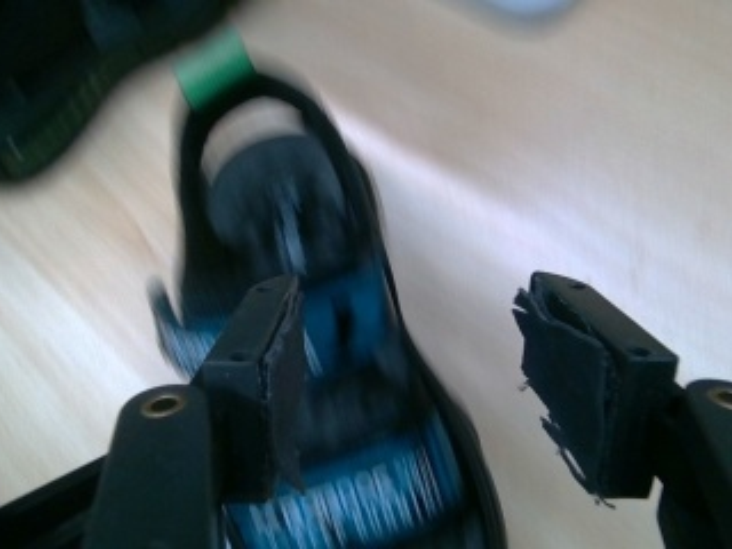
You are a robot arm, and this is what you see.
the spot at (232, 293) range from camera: 150 mm.
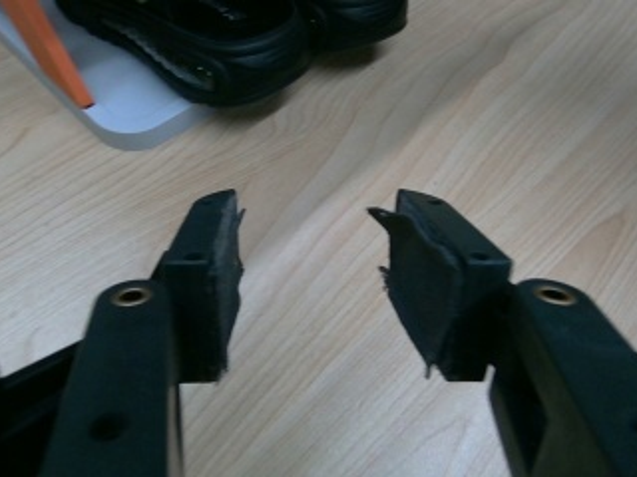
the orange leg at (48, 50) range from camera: 183 mm.
